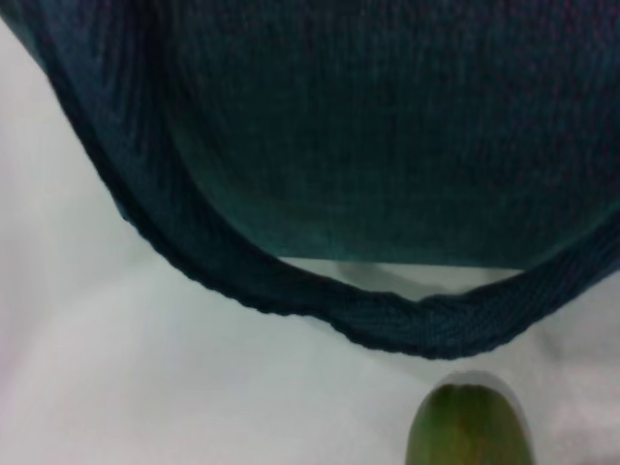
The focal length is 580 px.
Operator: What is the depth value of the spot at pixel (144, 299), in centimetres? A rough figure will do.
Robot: ~24 centimetres
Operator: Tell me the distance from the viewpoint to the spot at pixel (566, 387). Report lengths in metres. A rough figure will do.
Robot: ~0.21 metres
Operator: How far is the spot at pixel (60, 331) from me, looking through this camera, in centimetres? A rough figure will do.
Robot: ~24 centimetres
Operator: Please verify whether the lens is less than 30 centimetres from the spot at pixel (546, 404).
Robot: Yes
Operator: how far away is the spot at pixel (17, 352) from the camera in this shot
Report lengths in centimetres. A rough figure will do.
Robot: ~24 centimetres
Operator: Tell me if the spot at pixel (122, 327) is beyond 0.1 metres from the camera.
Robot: Yes
